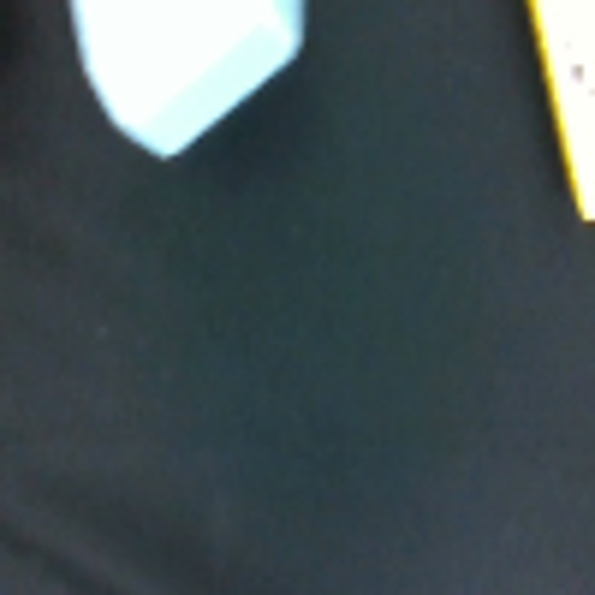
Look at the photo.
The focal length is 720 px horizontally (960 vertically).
Query: Can you tell if the milk at <193, 14> is closer to the camera than the surface at <359, 2>? Write 1 for yes and 0 for no.
Result: 1
Query: Say whether the surface at <92, 592> sits closer to the lens than the surface at <425, 133> does. Write 1 for yes and 0 for no.
Result: 0
Query: Measure how far the surface at <359, 2> and the milk at <193, 14> are from each other.
Result: Approx. 8.2 cm
Query: Determine the distance from the surface at <318, 461> to the surface at <92, 592>.
Result: Approx. 13.0 cm
